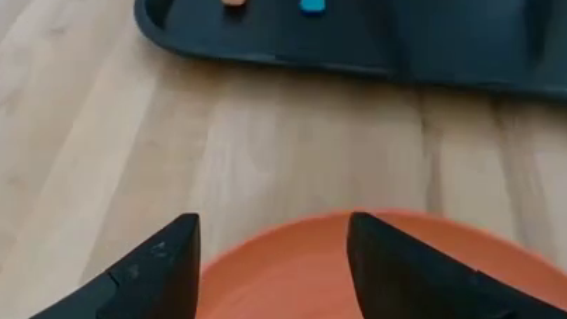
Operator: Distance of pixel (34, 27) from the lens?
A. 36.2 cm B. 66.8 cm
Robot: A
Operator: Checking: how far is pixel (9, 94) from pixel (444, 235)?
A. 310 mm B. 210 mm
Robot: A
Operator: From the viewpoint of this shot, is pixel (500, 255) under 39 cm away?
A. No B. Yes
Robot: B
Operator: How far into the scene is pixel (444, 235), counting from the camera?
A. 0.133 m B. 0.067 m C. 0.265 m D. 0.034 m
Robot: C
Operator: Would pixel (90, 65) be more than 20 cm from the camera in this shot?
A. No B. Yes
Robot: B
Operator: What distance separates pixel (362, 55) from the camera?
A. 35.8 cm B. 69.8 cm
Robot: A
